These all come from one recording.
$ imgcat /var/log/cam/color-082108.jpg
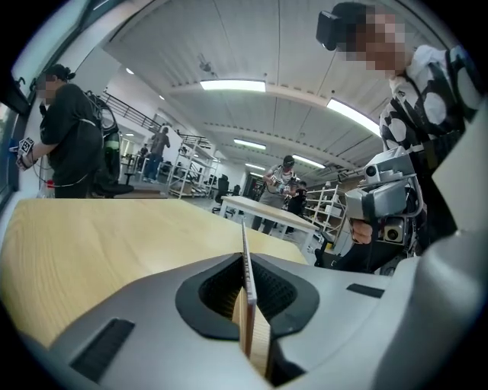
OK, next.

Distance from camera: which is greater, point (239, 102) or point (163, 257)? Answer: Point (239, 102).
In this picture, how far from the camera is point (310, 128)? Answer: 7.8 feet.
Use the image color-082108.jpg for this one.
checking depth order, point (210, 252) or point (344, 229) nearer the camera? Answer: Point (210, 252).
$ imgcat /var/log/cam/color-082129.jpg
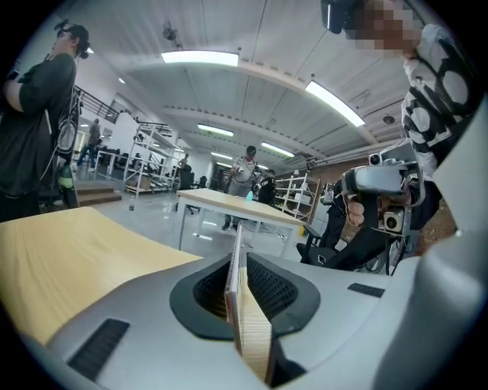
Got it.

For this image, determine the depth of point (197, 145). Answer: 15.3 feet.
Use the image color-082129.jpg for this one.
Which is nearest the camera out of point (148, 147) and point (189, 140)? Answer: Point (148, 147).
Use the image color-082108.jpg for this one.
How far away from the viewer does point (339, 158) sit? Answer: 10.1 feet.
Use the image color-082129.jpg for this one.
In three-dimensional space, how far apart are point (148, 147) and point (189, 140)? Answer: 8.0 feet.
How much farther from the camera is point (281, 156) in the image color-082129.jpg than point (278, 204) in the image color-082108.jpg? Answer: 8.9 feet.
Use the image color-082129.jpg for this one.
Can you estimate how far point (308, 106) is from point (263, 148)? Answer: 9.1 feet.
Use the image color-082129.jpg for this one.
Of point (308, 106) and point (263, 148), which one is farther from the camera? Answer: Point (263, 148).
